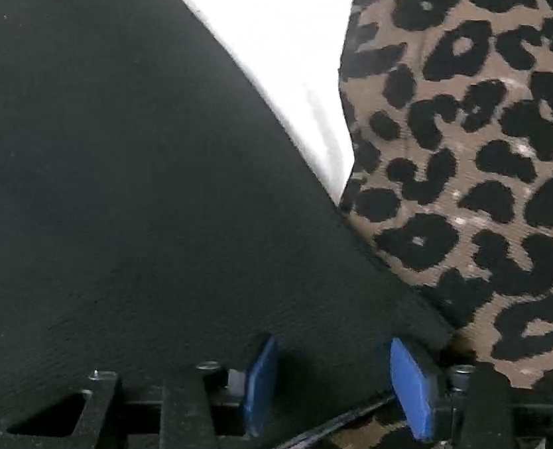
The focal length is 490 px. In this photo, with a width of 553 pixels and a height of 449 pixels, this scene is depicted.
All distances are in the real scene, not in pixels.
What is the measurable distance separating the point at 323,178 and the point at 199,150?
55 millimetres

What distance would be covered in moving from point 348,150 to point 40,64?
188 mm

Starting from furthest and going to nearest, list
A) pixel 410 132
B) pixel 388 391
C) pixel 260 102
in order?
pixel 260 102 > pixel 410 132 > pixel 388 391

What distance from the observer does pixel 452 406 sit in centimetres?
8.2

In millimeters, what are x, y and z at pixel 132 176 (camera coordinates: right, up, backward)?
(-64, 21, -212)

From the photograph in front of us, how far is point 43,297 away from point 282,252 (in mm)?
96

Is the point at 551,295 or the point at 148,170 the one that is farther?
the point at 148,170

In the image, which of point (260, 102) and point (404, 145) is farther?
point (260, 102)

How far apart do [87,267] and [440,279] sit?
0.137 meters

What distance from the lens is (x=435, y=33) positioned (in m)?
0.175

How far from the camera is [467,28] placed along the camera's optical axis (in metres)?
0.170

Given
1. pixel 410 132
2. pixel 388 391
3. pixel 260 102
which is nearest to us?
pixel 388 391

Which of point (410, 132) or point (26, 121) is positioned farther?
point (26, 121)

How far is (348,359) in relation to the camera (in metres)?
0.144

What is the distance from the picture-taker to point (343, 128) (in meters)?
0.227

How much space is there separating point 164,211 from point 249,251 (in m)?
0.042

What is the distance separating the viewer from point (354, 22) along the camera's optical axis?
0.191 meters

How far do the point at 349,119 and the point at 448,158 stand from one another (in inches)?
1.79

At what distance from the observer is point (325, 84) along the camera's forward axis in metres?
0.241

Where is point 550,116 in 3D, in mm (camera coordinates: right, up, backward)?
(95, 39, -152)

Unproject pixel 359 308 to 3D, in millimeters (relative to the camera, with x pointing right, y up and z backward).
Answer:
(28, -28, -162)

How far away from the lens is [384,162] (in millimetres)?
188

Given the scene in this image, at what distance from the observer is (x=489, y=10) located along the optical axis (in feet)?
0.553
